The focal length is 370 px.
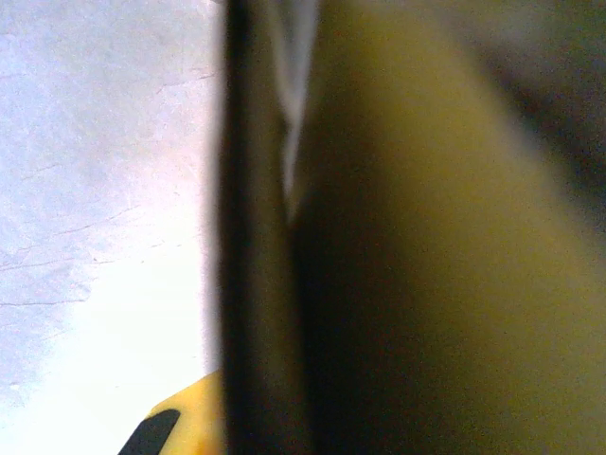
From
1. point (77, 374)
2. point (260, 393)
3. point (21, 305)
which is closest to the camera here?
point (260, 393)

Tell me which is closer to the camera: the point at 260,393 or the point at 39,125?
the point at 260,393

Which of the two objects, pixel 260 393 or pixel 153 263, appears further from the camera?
pixel 153 263

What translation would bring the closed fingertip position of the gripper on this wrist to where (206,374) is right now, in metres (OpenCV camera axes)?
(-0.065, 0.068, 0.169)

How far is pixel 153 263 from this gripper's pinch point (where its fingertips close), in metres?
0.15

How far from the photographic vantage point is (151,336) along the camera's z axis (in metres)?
0.24

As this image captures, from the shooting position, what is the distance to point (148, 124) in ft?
0.63

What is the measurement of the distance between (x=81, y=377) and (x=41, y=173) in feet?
0.42

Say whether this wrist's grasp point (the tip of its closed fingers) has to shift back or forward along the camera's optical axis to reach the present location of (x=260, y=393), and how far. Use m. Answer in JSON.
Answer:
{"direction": "back", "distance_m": 0.020}

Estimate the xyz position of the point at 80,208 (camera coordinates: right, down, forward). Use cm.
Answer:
(-11.3, -1.1, 19.2)

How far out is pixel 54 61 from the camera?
16.6cm

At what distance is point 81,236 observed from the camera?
197mm

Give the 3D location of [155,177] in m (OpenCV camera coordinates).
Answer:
(-0.078, -0.028, 0.203)

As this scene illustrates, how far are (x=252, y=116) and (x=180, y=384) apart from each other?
188 mm

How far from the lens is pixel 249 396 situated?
73 mm

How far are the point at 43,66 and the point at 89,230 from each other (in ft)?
0.27

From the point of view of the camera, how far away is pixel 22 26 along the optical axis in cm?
15.8

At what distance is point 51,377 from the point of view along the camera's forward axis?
0.716 feet

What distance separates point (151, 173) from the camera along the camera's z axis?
0.661 ft

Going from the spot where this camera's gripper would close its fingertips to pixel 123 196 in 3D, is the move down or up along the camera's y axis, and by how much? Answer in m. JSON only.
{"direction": "up", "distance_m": 0.052}

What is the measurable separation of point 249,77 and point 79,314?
0.543 ft

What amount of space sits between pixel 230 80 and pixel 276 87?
2.6 cm

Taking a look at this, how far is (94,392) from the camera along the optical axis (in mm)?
233

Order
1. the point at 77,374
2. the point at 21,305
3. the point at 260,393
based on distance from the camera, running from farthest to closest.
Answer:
the point at 77,374 → the point at 21,305 → the point at 260,393

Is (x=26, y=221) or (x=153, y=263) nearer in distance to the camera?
(x=26, y=221)

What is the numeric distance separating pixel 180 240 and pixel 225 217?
0.099ft

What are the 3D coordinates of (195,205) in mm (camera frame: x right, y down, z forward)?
(-60, -14, 218)
